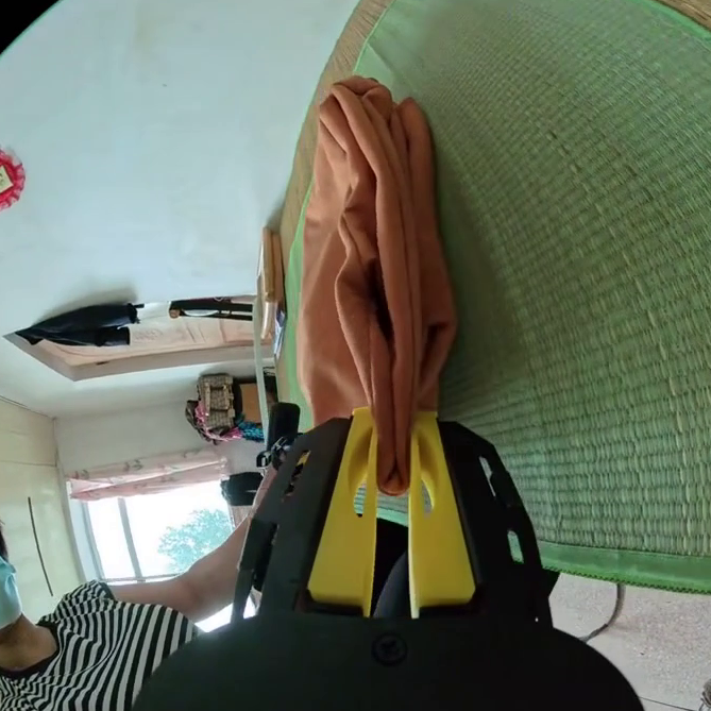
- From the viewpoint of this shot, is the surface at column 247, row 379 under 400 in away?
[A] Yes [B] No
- A
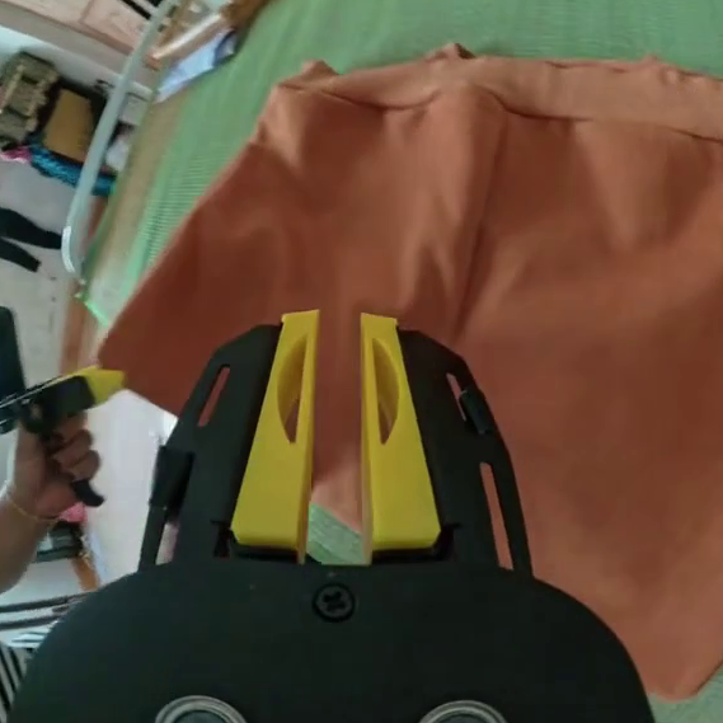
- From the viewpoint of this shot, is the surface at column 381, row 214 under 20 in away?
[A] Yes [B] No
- A
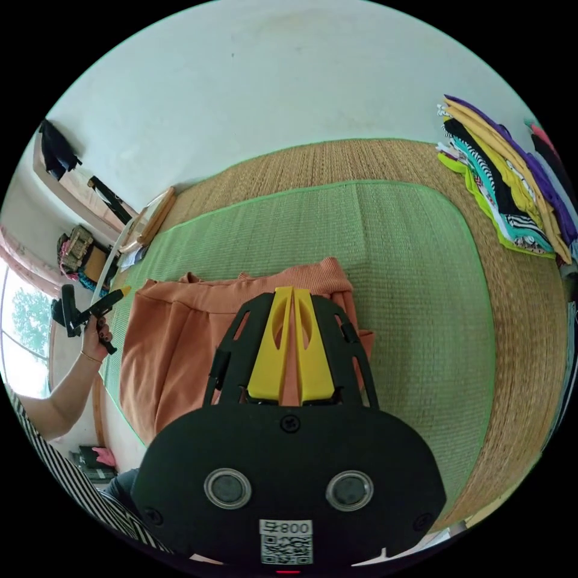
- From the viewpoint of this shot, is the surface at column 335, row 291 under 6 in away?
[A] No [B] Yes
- A
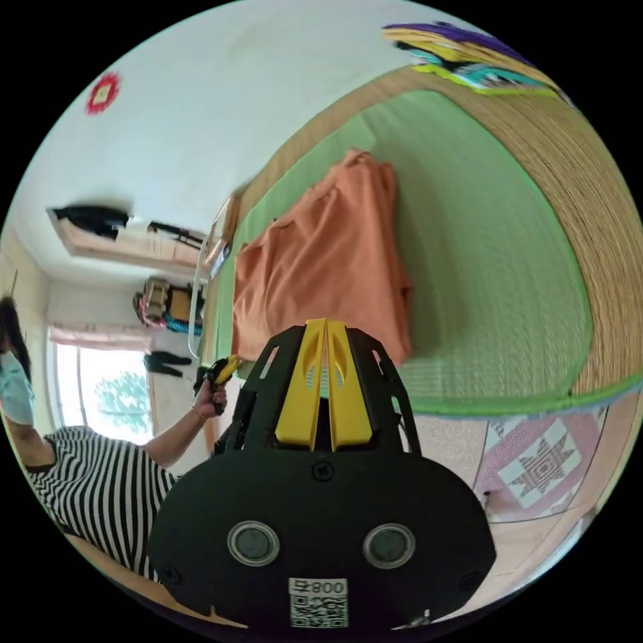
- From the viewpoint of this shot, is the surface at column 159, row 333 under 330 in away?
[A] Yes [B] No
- A
